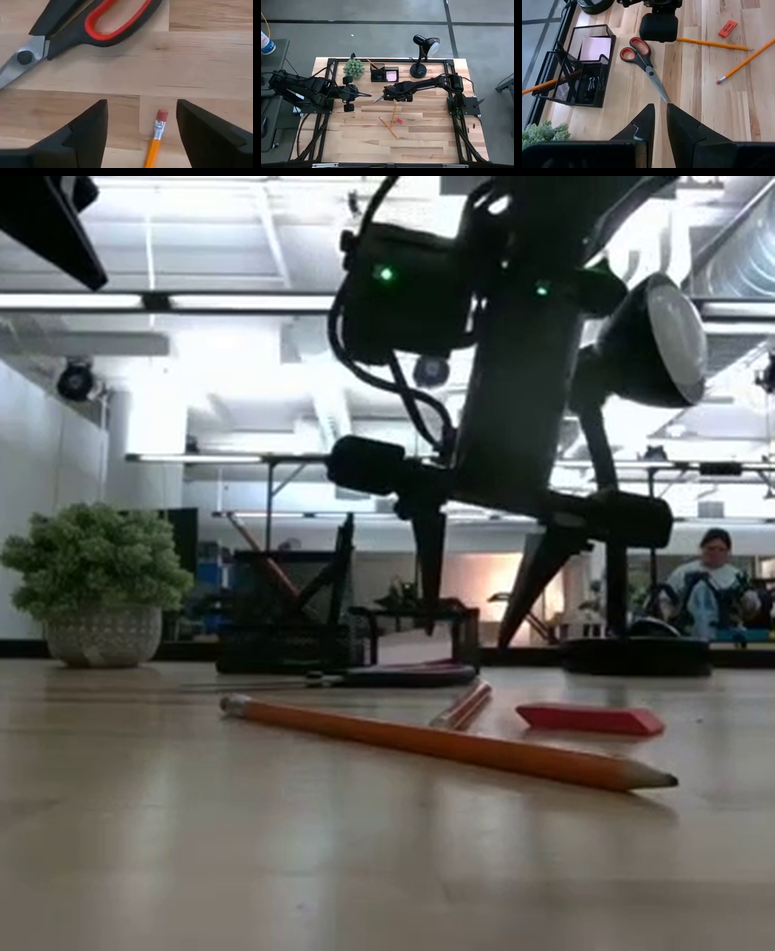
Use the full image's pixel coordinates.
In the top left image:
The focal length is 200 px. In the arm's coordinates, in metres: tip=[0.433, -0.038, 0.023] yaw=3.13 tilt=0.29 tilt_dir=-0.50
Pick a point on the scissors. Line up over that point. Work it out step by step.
Scissors: pixel (86, 15)
Going straight down, the gripper lands at: (151, 91)
Gap right in the image ≈ -0.042 m
Gap up in the image ≈ 0.051 m
Image right, in the arm's axes = (cos(yaw), sin(yaw)) = (cos(3.13), sin(3.13)) = (-1.000, 0.012)
Image up, in the arm's axes = (-sin(yaw), cos(yaw)) = (-0.012, -1.000)
Move = gap right × image right + gap up × image up = -0.042 × (-1.000, 0.012) + 0.051 × (-0.012, -1.000) = (0.041, -0.052) m
New position = tip + move = (0.433, -0.038) + (0.041, -0.052) = (0.474, -0.090) m
Distance to move = √(0.041² + (-0.052)²) = 0.066 m
Lined up before the move (within 0.02 m)? 0.066 ≥ 0.02, so no
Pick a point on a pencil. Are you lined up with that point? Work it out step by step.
Pencil: pixel (155, 144)
Going straight down, the gripper lands at: (151, 91)
Gap right in the image ≈ 0.003 m
Gap up in the image ≈ -0.038 m
Image right, in the arm's axes = (cos(yaw), sin(yaw)) = (cos(3.13), sin(3.13)) = (-1.000, 0.012)
Image up, in the arm's axes = (-sin(yaw), cos(yaw)) = (-0.012, -1.000)
Move = gap right × image right + gap up × image up = 0.003 × (-1.000, 0.012) + (-0.038) × (-0.012, -1.000) = (-0.003, 0.038) m
New position = tip + move = (0.433, -0.038) + (-0.003, 0.038) = (0.430, 0.000) m
Distance to move = √((-0.003)² + 0.038²) = 0.038 m
Lined up (within 0.02 m)? 0.038 ≥ 0.02, so no
